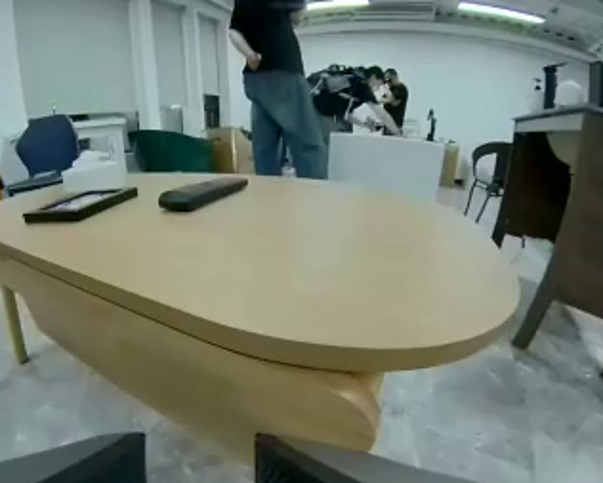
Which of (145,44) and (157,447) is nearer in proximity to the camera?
(157,447)

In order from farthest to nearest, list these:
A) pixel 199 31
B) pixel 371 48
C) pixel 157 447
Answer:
1. pixel 371 48
2. pixel 199 31
3. pixel 157 447

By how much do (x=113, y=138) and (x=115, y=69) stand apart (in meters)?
1.37

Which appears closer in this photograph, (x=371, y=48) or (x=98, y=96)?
(x=98, y=96)

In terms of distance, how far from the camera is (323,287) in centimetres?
18.5

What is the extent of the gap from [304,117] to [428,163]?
862 mm

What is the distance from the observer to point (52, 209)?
303 millimetres

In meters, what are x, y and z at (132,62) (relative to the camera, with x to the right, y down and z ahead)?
(-1.961, -2.459, 3.097)

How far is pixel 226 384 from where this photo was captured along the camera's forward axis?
0.15 metres

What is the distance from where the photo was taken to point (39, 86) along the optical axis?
1.99 m

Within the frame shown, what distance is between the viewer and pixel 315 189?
50.9 cm

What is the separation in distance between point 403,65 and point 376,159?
4.13m

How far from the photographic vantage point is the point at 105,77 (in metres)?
2.76

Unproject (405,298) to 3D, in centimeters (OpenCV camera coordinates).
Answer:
(6.6, 3.4, 18.4)

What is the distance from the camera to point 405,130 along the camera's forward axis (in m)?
5.40

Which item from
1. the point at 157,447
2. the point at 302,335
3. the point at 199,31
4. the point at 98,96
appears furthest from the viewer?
the point at 199,31

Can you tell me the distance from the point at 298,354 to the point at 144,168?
3.63 m

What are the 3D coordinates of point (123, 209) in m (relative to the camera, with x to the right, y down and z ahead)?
(-0.241, -0.054, 0.349)

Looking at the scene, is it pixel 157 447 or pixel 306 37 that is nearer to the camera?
pixel 157 447

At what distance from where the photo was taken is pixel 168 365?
0.549ft

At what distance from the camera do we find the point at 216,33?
4.61m

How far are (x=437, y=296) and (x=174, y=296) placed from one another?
6.60 inches

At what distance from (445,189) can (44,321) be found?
16.844 feet
